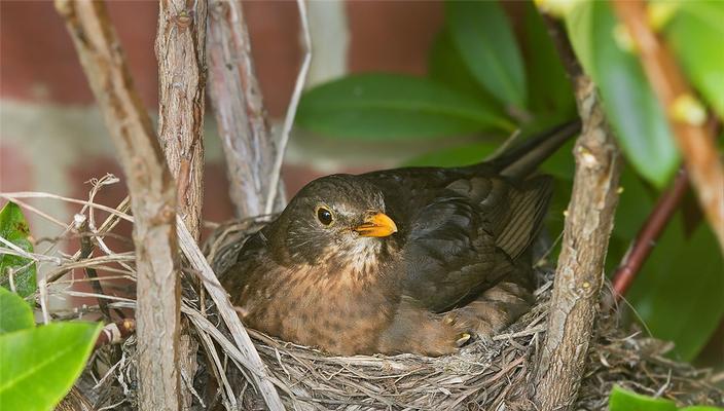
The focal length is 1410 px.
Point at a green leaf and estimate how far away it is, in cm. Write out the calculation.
Position in the image: (393, 109)
Edges: (300, 105), (512, 125)
Span in pixels = √((512 - 300)² + (125 - 105)²) = 213 px
Actual span ≈ 12.5 cm
Distance from the camera = focal length · actual span / span in pixels = 1410 · 12.5 / 213 = 82.7 cm
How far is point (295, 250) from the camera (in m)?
0.762
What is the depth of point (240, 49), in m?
0.766
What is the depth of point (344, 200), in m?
0.736
